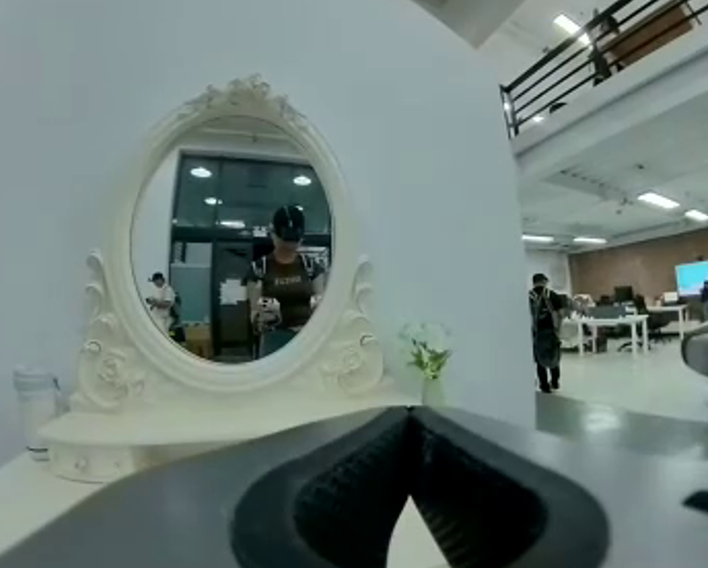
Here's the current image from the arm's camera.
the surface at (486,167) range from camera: 91.1cm.
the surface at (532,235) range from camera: 439.7cm.
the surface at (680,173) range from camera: 241.3cm.
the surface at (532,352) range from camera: 91.0cm.
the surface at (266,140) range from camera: 69.8cm.
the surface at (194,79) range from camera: 63.8cm.
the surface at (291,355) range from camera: 65.6cm.
